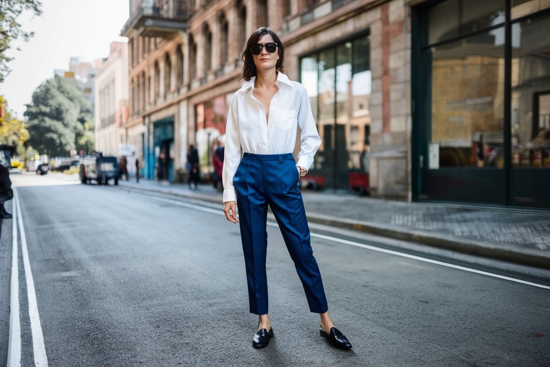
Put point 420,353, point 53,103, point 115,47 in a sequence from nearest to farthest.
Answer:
point 420,353 → point 115,47 → point 53,103

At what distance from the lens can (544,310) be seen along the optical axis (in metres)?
3.94

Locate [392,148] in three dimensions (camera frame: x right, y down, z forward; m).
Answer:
(3.12, -0.93, 13.00)

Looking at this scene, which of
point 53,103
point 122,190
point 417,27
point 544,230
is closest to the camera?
point 544,230

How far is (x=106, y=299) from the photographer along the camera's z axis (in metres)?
4.32

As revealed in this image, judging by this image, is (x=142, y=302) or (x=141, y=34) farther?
(x=141, y=34)

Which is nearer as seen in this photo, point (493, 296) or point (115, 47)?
point (493, 296)

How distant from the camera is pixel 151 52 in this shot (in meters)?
35.5

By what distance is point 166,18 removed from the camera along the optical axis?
2798 cm

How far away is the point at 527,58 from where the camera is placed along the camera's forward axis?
32.1 ft

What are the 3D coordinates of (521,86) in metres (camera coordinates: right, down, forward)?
(4.96, -1.95, 9.88)

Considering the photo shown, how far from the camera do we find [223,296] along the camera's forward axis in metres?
4.40

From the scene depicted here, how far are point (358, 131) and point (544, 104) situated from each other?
6.06m

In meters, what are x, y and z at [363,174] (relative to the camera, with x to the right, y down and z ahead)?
(2.63, -0.26, 14.56)

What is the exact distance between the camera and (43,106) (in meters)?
77.4

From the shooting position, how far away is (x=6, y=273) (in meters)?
5.04

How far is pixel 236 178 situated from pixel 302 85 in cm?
78

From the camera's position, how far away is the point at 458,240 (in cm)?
670

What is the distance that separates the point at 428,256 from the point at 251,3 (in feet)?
57.2

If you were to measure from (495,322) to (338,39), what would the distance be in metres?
12.9

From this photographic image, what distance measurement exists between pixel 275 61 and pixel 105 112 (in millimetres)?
59522

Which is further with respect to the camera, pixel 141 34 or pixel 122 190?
pixel 141 34

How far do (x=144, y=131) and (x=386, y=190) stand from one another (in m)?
29.3
